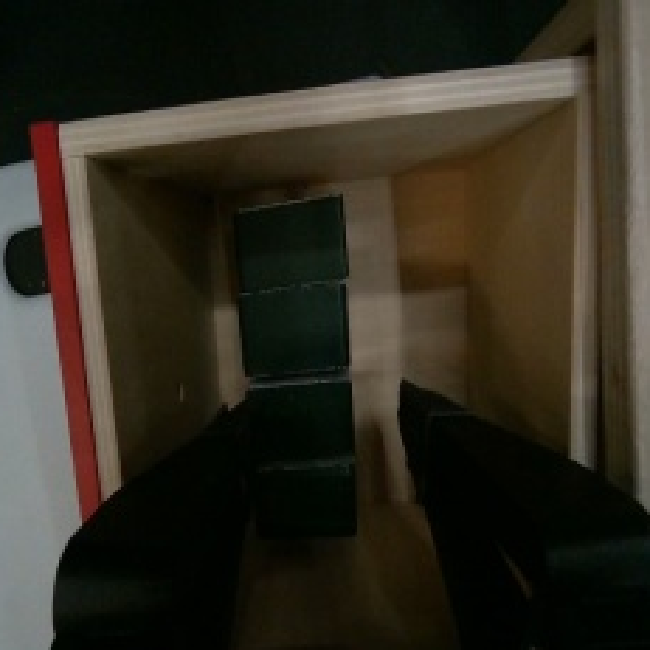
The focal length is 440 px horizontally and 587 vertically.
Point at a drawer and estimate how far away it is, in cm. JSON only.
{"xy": [116, 170], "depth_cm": 11.3}
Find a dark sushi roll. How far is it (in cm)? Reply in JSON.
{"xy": [299, 310], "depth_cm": 13.3}
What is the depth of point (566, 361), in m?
0.099
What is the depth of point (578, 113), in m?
0.091
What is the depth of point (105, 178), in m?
0.107
